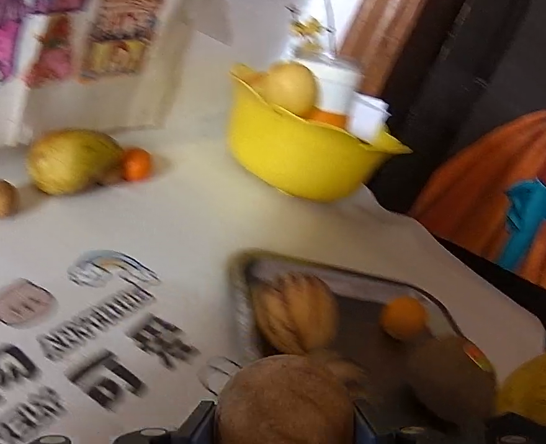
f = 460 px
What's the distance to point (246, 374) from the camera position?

14 centimetres

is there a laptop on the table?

no, there's no laptop on the table.

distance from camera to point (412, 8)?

54 centimetres

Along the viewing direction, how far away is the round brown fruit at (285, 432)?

12 centimetres

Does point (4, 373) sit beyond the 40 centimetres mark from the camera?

no

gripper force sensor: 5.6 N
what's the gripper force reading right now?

5.6 N

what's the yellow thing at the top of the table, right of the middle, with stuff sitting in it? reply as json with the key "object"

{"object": "yellow bowl"}

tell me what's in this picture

a white table with printed drawings and lettering on it, a metal tray holding round brown and orange items, a yellow bowl with things inside, and some fruit-like objects off to the left.

